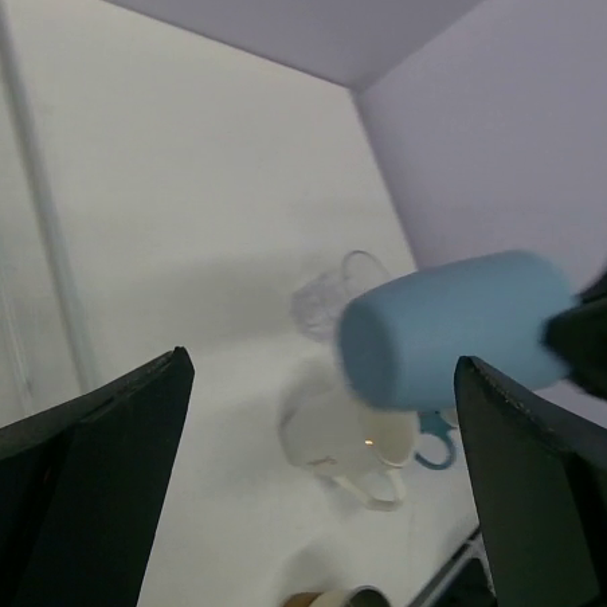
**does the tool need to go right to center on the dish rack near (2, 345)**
no

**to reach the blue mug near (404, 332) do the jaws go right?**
yes

